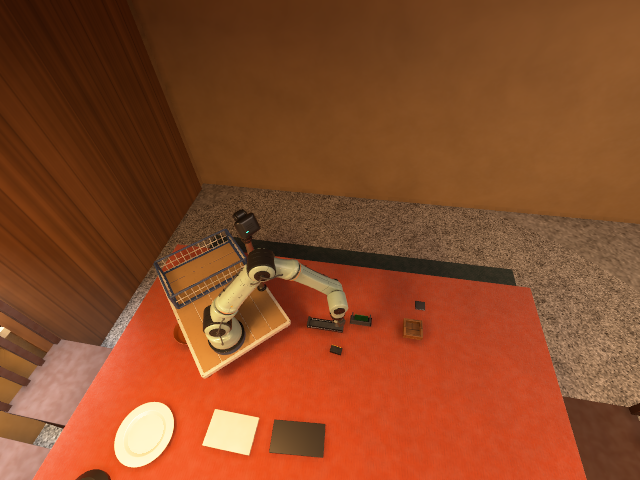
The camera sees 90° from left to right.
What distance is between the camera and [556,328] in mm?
2549

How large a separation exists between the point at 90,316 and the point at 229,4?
262.0 cm

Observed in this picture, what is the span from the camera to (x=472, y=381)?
1.572m

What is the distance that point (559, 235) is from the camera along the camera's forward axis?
10.447ft

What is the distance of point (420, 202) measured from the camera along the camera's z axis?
354.5 centimetres

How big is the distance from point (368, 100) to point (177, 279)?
7.059 ft

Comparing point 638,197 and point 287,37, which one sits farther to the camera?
point 638,197

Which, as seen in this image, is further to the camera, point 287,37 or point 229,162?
point 229,162

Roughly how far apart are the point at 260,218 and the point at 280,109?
1.140 m

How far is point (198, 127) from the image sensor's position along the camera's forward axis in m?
3.323

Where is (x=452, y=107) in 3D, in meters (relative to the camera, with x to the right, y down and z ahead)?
(1.130, -1.130, 2.715)

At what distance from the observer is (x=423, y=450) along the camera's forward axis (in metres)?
1.392

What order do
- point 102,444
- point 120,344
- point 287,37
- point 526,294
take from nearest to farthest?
1. point 102,444
2. point 120,344
3. point 526,294
4. point 287,37

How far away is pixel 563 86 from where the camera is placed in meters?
2.451

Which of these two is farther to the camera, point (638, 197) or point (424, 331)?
point (638, 197)

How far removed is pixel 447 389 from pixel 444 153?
2.234 metres

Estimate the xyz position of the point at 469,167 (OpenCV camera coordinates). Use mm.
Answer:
(1462, -709, 3113)

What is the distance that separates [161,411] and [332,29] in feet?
8.971

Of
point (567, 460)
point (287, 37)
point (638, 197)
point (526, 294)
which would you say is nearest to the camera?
point (567, 460)

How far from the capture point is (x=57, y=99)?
2.013m

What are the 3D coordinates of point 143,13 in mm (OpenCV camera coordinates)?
(-1437, -1844, 2592)

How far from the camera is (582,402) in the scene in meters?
1.741

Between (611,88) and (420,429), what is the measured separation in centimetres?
282.6
